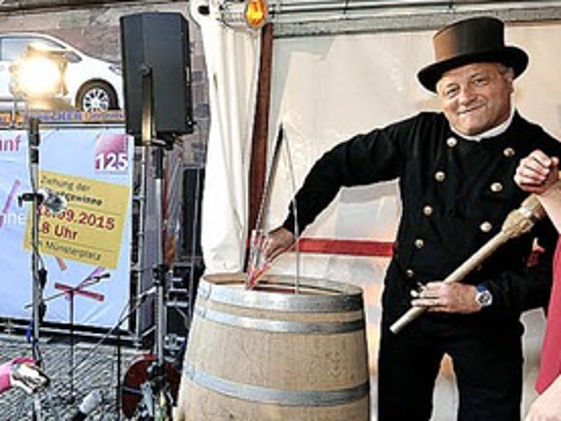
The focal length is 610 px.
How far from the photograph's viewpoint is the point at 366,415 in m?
2.02

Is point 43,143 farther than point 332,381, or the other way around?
point 43,143

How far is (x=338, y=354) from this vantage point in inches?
75.6

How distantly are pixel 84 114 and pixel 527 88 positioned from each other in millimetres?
5969

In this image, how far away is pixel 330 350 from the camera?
1.91 m

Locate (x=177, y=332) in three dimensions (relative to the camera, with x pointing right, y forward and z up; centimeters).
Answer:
(-132, 771, -158)

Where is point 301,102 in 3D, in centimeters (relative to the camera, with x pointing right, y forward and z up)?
(8, 334, 54)

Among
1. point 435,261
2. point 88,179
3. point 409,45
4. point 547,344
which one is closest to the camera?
point 547,344

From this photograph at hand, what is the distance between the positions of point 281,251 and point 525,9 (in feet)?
5.44

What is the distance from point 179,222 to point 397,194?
6.04m

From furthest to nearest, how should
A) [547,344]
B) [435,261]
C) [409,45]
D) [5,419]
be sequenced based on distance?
[5,419], [409,45], [435,261], [547,344]

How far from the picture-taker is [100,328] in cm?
798

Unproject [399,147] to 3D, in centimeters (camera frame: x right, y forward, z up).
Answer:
(41, 244, 22)

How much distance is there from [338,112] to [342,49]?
1.00ft

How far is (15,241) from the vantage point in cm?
813

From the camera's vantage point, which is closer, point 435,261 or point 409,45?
point 435,261

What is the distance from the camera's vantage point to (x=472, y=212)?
7.21 ft

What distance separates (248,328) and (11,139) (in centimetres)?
737

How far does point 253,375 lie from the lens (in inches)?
72.9

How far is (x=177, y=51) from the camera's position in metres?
3.36

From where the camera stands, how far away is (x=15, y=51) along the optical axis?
10.4 meters

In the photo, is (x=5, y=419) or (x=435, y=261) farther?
(x=5, y=419)

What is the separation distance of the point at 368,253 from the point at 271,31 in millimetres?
1239
